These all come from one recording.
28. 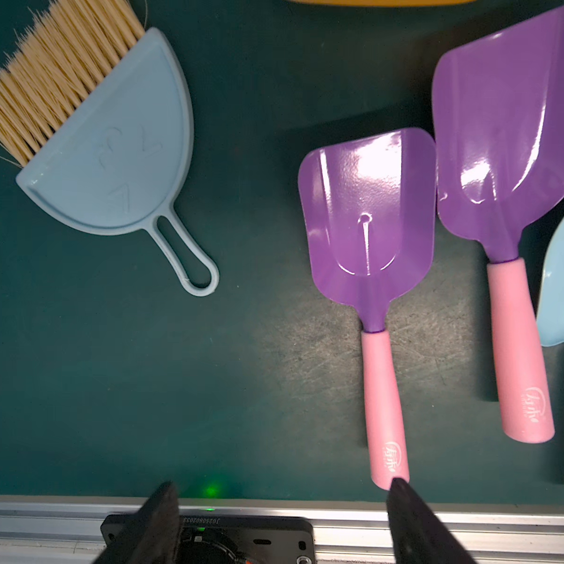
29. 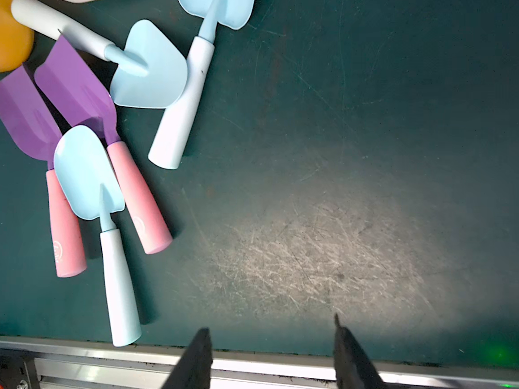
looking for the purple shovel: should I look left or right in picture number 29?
left
